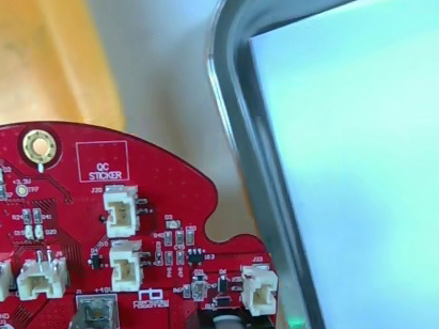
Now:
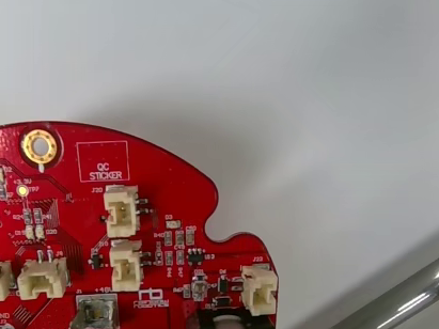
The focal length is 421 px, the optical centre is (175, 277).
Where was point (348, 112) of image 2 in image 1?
out of view
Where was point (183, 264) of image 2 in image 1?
moved
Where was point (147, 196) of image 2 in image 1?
moved
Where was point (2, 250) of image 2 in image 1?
moved
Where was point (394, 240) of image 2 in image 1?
out of view
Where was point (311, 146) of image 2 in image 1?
out of view
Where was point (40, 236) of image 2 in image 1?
moved
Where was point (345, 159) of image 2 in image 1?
out of view
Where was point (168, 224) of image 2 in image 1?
moved
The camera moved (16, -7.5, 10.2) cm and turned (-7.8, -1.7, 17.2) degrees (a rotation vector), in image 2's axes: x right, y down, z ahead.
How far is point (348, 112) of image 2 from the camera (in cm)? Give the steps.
Match in image 1: out of view, so can't triangulate
Estimated depth ≈ 11.6 cm
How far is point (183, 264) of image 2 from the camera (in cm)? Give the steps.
Match in image 1: it moved, so can't triangulate
Estimated depth ≈ 9.5 cm
